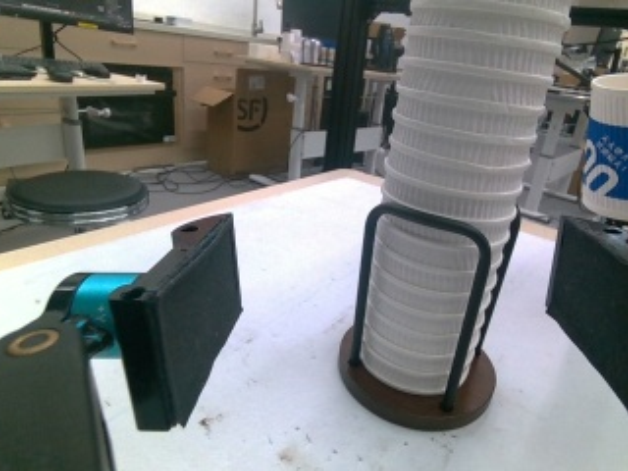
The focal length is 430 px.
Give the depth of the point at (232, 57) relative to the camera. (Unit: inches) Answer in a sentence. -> The point at (232, 57) lies at roughly 115.6 inches from the camera.
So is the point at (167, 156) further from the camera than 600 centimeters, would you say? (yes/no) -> No
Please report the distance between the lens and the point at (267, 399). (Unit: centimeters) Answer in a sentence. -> In camera coordinates, the point at (267, 399) has a depth of 26.1 centimeters.
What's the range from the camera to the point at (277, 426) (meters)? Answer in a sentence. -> Seen from the camera, the point at (277, 426) lies at a depth of 0.243 meters.
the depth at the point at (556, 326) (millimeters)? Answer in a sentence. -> The camera sees the point at (556, 326) at a depth of 354 millimeters.
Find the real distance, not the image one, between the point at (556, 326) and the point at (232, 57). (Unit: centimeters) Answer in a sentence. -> The vector from the point at (556, 326) to the point at (232, 57) has a length of 298.0 centimeters.
